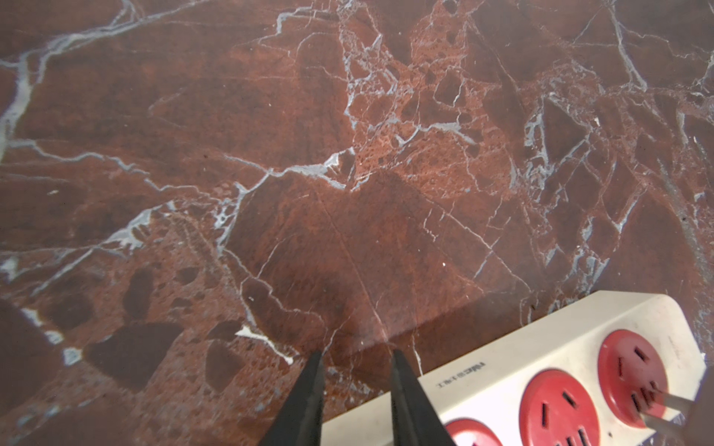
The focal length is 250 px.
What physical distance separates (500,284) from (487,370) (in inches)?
1.91

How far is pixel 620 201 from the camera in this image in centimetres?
17.2

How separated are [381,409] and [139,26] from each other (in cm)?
20.4

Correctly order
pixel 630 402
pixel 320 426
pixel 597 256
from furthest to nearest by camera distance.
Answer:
1. pixel 597 256
2. pixel 630 402
3. pixel 320 426

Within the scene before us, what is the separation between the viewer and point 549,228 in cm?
15.5

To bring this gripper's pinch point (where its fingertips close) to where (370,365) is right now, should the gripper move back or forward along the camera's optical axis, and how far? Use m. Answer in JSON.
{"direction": "forward", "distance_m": 0.021}

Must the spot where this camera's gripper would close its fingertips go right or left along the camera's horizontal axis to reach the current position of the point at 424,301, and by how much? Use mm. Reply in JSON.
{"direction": "right", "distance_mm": 35}

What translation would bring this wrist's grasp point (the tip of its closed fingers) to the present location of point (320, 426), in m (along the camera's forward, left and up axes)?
(-0.010, 0.012, -0.015)

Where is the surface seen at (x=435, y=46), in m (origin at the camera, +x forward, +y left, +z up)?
(0.165, -0.053, 0.109)

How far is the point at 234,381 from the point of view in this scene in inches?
4.08

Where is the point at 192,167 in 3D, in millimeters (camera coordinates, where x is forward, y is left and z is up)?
(117, 76, 24)

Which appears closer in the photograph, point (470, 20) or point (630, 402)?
point (630, 402)

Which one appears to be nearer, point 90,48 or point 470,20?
point 90,48

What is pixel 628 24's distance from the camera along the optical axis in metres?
0.218

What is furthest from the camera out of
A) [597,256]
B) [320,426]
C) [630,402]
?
[597,256]

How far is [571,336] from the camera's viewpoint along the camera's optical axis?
112mm

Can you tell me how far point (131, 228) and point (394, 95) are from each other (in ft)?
0.480

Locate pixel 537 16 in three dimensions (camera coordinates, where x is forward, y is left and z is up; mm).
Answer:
(194, -141, 149)

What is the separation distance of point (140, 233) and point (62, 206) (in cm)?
3.1

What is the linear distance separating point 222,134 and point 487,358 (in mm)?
161

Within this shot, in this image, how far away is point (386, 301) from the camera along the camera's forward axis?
0.124 metres

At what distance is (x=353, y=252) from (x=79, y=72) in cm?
15.0

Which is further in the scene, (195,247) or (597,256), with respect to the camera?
(597,256)

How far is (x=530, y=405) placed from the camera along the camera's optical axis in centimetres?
9.7

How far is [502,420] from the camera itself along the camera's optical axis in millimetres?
95

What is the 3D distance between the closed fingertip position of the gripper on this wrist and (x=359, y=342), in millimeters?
22

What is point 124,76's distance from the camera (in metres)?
0.119
